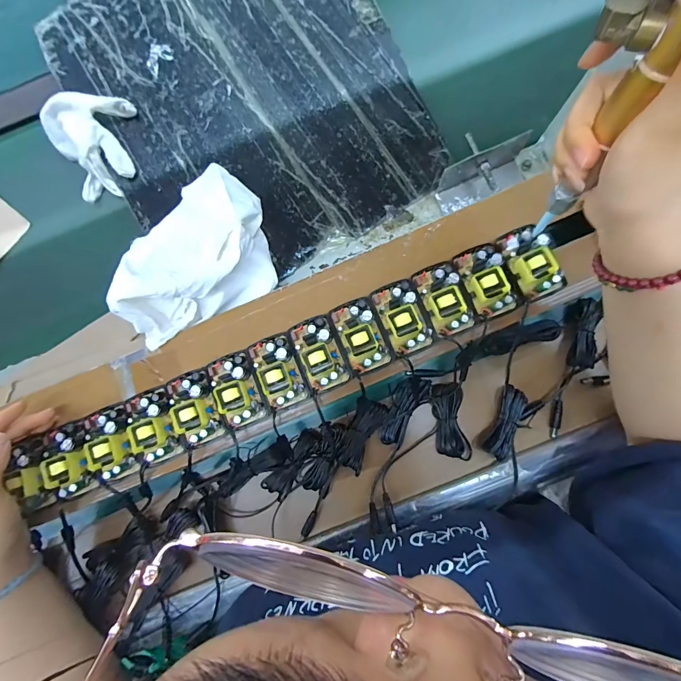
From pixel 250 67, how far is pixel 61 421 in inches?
17.91

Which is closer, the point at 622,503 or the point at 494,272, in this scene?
the point at 622,503

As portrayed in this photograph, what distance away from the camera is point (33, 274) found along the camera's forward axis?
0.45 metres

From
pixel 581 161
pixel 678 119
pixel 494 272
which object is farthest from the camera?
pixel 494 272

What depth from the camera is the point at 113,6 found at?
459mm

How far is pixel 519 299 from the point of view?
13.13 inches

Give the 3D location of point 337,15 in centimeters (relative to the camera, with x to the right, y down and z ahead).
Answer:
(-0.3, -40.2, 44.1)

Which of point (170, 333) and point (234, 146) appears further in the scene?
point (234, 146)

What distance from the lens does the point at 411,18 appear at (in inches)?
17.18

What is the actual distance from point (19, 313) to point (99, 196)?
0.18 meters

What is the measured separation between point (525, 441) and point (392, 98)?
41.6 cm

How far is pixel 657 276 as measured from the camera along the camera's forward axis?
0.21 meters

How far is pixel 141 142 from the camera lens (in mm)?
434

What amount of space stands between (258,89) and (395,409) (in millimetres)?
415

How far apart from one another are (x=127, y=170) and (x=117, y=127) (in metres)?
0.06

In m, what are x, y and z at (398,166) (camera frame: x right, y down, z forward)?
(0.066, -0.201, 0.412)

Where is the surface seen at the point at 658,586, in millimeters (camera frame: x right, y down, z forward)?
(174, 134, 194)

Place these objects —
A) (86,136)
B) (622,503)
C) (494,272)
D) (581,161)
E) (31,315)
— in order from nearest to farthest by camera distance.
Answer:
(581,161) → (622,503) → (494,272) → (86,136) → (31,315)

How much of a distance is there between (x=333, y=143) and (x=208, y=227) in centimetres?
18.6

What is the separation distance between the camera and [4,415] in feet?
1.01

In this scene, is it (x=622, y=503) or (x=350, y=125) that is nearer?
(x=622, y=503)

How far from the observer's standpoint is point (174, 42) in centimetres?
44.7

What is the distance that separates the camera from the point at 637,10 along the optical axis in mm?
146
